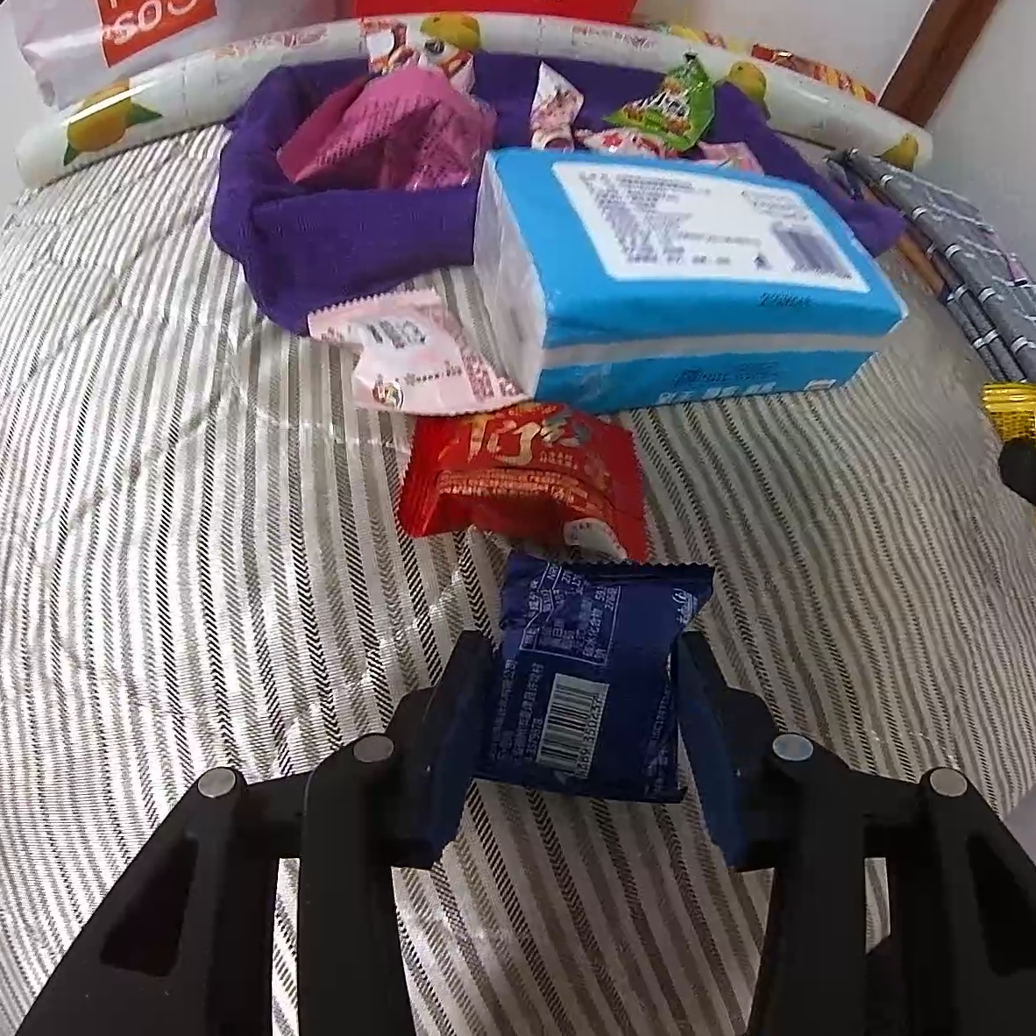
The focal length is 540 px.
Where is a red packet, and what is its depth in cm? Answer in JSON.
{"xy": [534, 471], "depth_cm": 14.0}
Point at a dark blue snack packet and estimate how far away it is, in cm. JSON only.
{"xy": [582, 697], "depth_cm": 11.0}
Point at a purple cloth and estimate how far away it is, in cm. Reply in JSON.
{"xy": [309, 250], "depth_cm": 16.1}
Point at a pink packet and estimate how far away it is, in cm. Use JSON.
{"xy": [416, 365], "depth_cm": 15.2}
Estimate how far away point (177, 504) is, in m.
0.14
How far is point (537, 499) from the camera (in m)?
0.14
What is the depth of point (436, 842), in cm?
6.4
